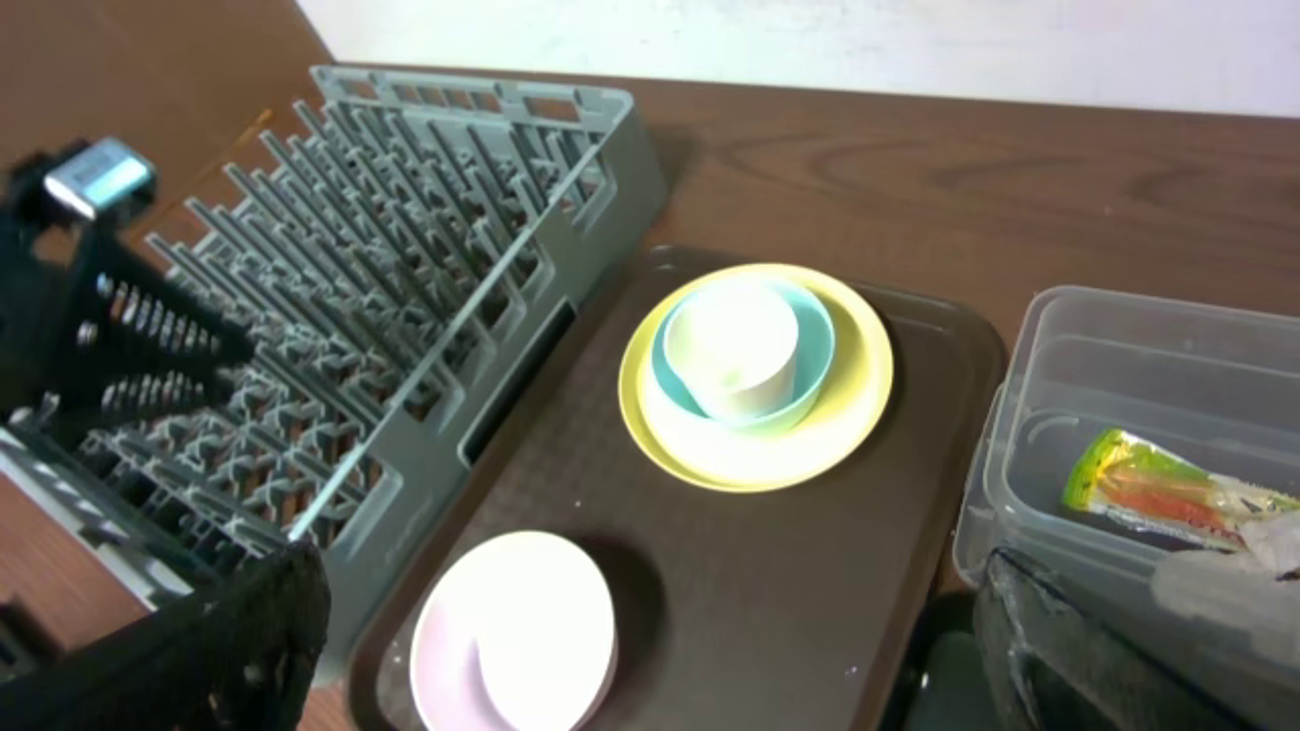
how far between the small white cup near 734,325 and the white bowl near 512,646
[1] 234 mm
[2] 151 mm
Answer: 1
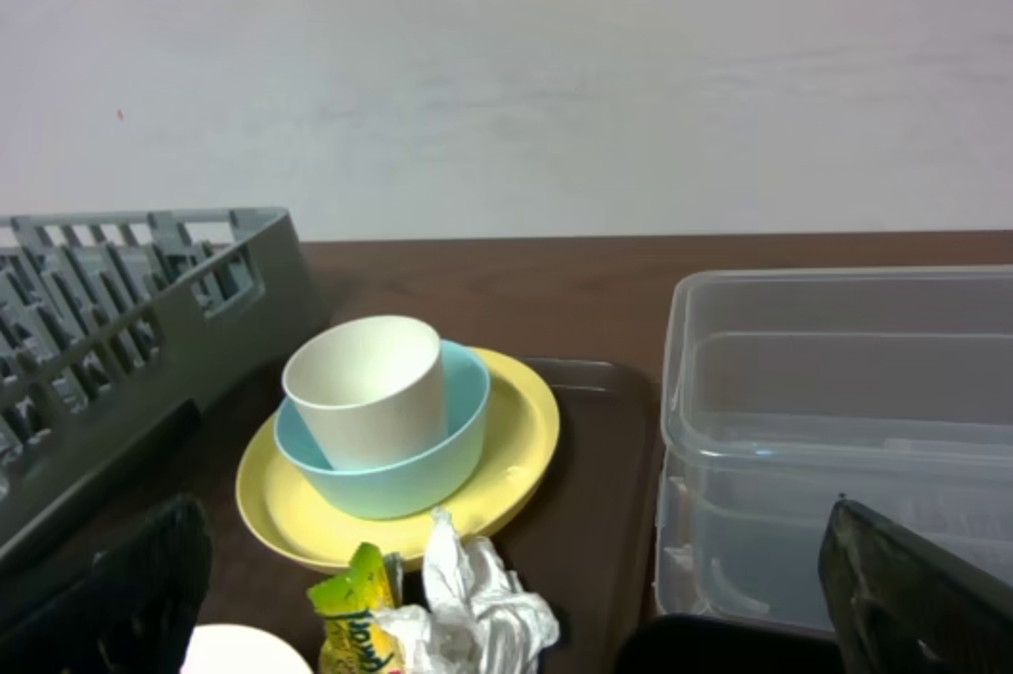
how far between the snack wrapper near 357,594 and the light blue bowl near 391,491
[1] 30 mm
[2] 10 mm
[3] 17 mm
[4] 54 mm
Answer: 4
